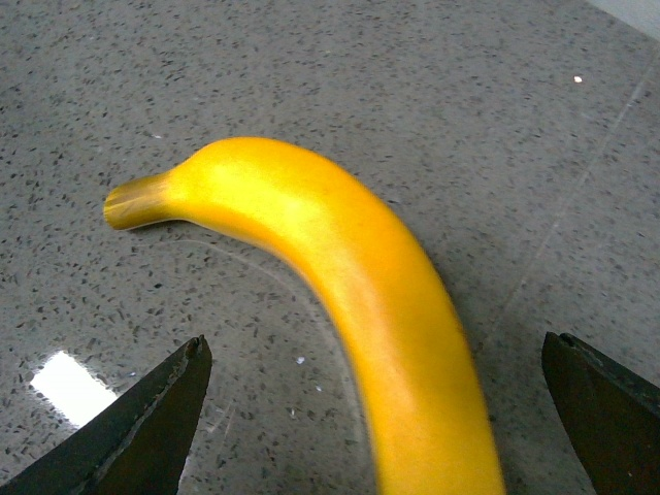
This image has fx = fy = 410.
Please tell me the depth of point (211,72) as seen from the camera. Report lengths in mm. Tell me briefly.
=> From the viewpoint of this photo, point (211,72) is 187 millimeters away.
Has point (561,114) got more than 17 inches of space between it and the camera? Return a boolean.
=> false
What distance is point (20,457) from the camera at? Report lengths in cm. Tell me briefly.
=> The z-distance from the camera to point (20,457) is 13.3 centimeters.
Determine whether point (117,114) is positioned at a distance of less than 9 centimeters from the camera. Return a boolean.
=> false
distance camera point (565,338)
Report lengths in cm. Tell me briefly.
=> In this image, the depth of point (565,338) is roughly 9.4 centimeters.
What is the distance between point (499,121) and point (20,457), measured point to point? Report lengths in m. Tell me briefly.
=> Measured point to point, point (499,121) and point (20,457) are 0.225 meters apart.
